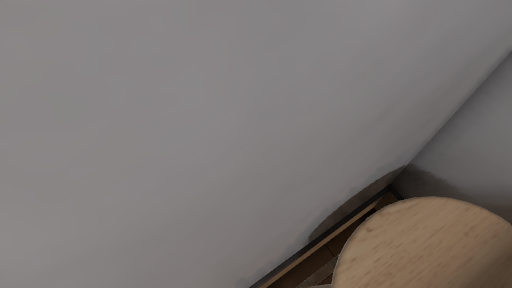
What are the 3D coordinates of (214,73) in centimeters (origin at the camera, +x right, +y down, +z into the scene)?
(-1.3, -2.3, 12.3)

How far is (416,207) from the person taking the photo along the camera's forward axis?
1.693ft

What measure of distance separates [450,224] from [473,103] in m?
0.169

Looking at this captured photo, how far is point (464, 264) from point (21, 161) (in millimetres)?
526

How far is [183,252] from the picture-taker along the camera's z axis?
0.878ft

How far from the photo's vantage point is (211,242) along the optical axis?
0.963 feet

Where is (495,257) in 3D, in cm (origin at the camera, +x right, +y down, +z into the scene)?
(30.5, 14.5, 48.9)

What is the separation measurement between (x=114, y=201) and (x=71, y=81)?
0.070 m

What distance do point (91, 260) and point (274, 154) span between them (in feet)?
0.356

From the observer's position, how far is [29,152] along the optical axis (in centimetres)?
10.0

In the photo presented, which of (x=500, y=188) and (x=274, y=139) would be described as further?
(x=500, y=188)

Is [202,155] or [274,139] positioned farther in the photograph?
[274,139]

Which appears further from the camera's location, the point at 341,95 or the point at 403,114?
the point at 403,114

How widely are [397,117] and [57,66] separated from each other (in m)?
0.314

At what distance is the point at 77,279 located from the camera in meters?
0.189

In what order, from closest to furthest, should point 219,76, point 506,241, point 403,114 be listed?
1. point 219,76
2. point 403,114
3. point 506,241

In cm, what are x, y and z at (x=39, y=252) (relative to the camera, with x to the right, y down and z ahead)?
(-8.2, 4.1, 14.5)

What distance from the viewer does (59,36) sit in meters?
0.079

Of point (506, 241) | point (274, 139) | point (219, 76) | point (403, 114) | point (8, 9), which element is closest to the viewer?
point (8, 9)

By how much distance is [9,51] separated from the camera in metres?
0.075

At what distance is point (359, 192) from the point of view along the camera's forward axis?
0.634 m

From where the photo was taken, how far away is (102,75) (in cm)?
9.5

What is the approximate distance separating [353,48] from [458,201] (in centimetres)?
43.4
